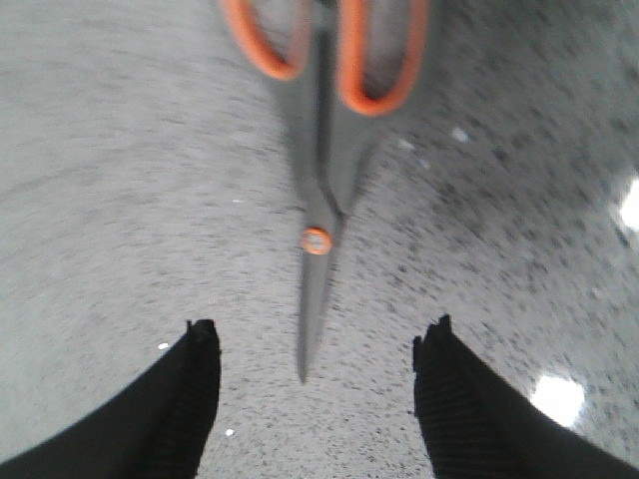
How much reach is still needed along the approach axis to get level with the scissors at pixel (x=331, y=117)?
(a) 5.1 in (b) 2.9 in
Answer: b
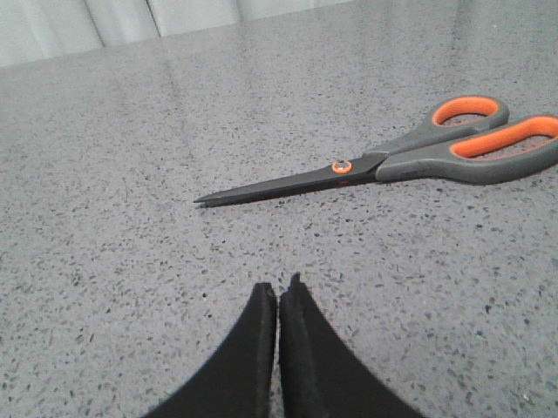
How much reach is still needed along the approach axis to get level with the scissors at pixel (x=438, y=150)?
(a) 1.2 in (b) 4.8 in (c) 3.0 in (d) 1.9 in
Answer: b
